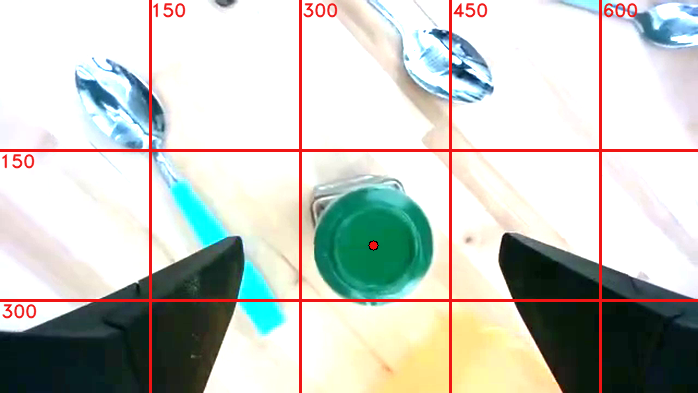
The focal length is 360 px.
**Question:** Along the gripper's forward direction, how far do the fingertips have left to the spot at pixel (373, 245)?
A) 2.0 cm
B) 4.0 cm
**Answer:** A

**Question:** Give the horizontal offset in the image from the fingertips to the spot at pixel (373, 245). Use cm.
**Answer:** left by 0.1 cm

